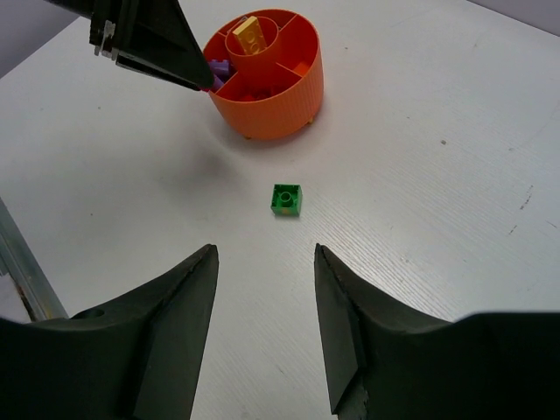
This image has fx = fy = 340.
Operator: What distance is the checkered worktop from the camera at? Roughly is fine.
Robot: I can't see the checkered worktop here.
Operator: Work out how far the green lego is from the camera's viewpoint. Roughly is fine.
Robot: Roughly 42 cm.
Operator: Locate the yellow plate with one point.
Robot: I can't answer that: there isn't a yellow plate in the photo.
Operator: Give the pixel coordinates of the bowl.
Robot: x=262, y=114
